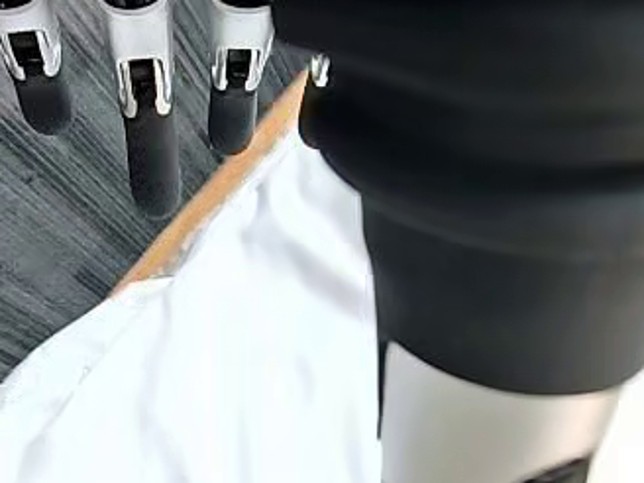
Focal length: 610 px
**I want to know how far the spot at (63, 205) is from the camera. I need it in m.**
It's about 0.97 metres away.

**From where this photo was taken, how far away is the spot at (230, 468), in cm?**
Approximately 33 centimetres.

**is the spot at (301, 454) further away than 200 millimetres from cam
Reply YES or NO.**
YES

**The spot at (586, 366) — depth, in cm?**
Close to 8 centimetres.

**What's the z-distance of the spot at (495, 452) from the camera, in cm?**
Close to 8 centimetres.

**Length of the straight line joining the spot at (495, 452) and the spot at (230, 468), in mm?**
I'd say 278 millimetres.

